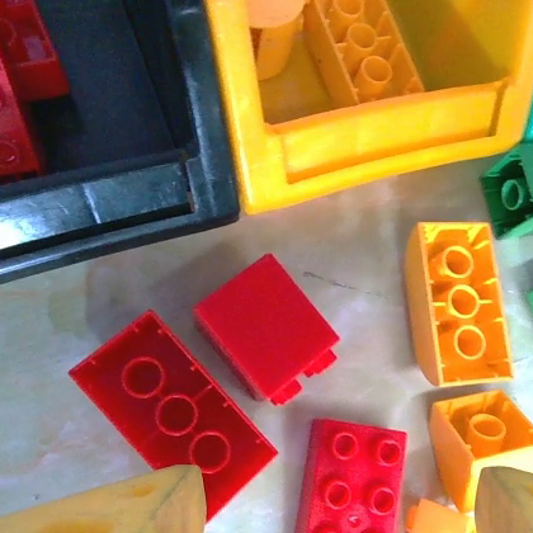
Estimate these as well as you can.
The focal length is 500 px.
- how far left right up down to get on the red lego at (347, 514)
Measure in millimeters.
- 3 millimetres to the right / 71 millimetres down
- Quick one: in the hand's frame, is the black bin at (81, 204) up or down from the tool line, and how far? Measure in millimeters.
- 26 millimetres up
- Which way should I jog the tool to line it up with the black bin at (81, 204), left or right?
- Left
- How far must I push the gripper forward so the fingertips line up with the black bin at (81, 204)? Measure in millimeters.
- 73 millimetres
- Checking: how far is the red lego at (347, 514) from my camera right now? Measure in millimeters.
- 168 millimetres
